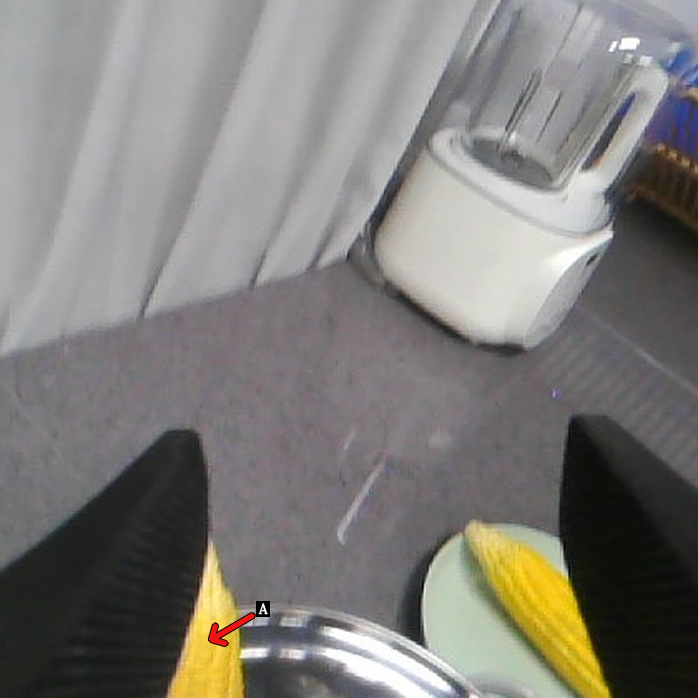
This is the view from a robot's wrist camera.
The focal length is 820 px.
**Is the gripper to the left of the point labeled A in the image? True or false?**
false

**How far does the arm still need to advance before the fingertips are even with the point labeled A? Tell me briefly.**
12.2 cm in the pointing direction.

